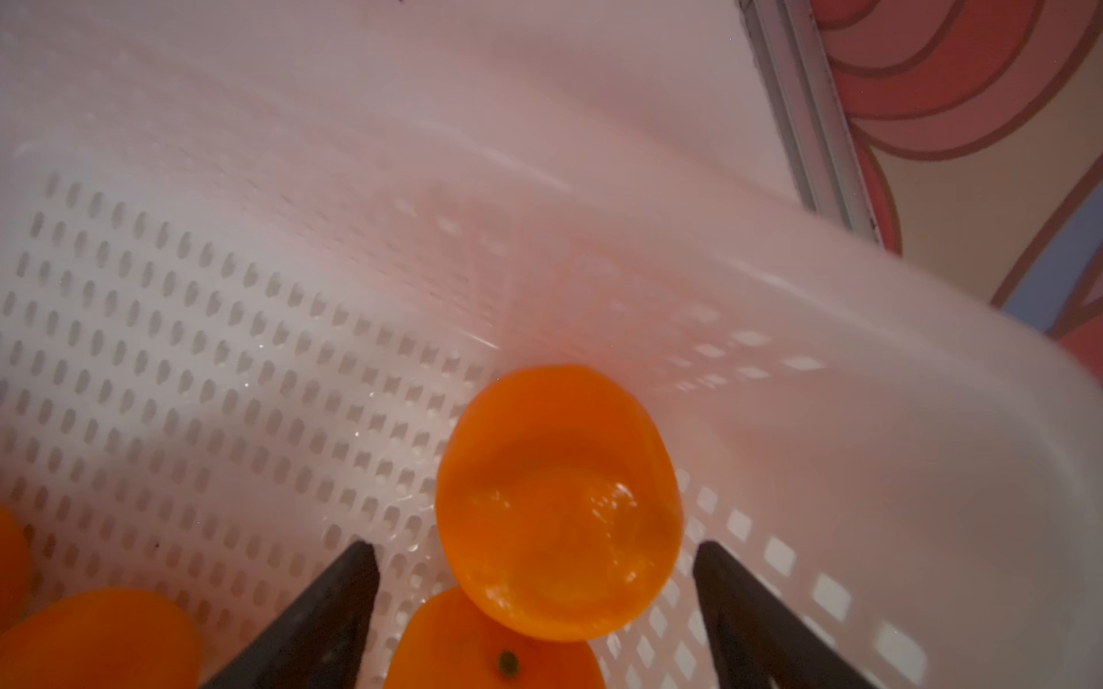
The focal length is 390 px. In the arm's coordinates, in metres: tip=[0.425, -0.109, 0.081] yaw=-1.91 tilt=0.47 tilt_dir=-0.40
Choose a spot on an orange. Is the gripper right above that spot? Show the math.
Orange: pixel (559, 503)
Where the gripper would land: (534, 548)
Gap right in the picture ≈ 0.007 m
Gap up in the picture ≈ 0.011 m
Picture right, in the arm's axes = (cos(yaw), sin(yaw)) = (cos(-1.91), sin(-1.91)) = (-0.333, -0.943)
Picture up, in the arm's axes = (-sin(yaw), cos(yaw)) = (0.943, -0.333)
Move = gap right × picture right + gap up × picture up = 0.007 × (-0.333, -0.943) + 0.011 × (0.943, -0.333) = (0.008, -0.010) m
Target = tip + move = (0.425, -0.109) + (0.008, -0.010) = (0.433, -0.119) m
Length of the move = √(0.008² + (-0.010)²) = 0.013 m
Lined up (within 0.02 m)? 0.013 < 0.02, so yes
